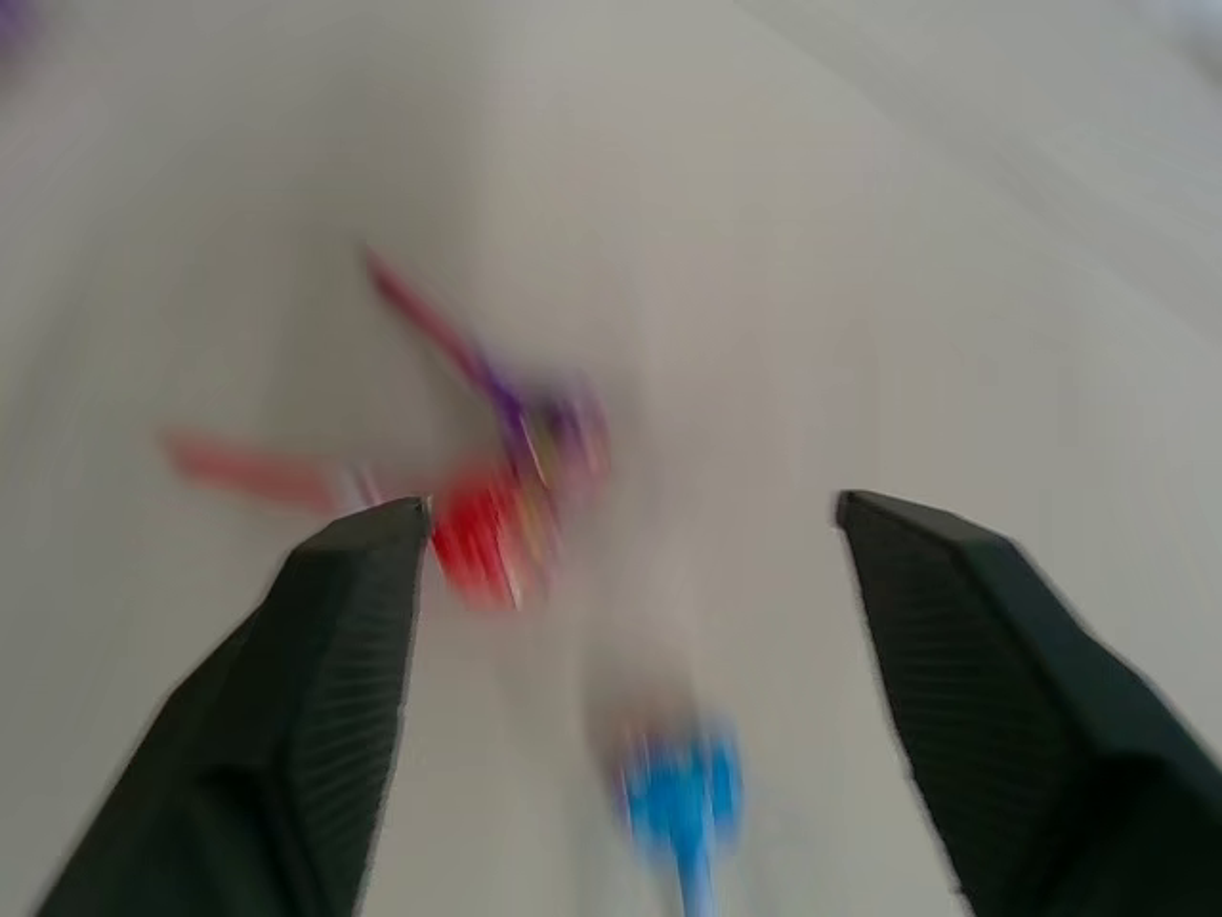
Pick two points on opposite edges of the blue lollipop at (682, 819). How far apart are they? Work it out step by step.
Real size ≈ 2.2 cm
Endpoints: (625, 819), (739, 819)
Size in pixels = 739 − 625 = 114 px
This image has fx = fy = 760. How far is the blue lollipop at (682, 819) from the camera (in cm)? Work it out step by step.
Distance = focal length × real size ÷ size in pixels = 760 × 2.2 ÷ 114 = 14.7 cm
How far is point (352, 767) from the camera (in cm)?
7.0
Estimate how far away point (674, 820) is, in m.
0.14
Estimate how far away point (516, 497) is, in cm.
16.2
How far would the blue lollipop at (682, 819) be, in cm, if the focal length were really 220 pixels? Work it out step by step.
Distance = focal length × real size ÷ size in pixels = 220 × 2.2 ÷ 114 = 4.2 cm
